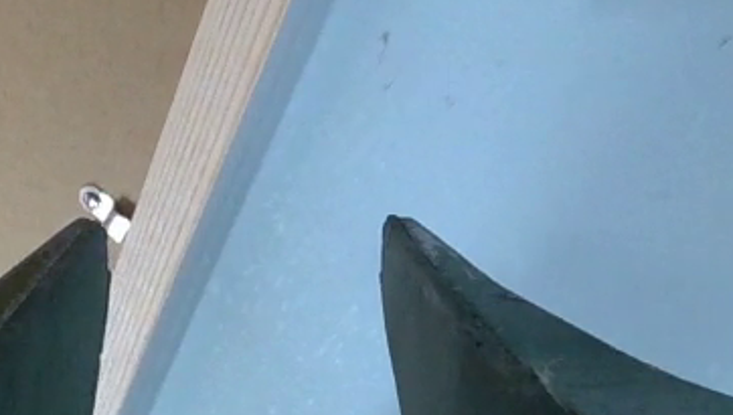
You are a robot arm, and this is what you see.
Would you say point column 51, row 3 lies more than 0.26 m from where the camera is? no
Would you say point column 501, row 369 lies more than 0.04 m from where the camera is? yes
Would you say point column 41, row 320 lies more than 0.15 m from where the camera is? no
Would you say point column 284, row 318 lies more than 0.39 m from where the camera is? no
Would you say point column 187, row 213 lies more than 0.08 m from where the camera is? yes
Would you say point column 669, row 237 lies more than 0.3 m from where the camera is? no
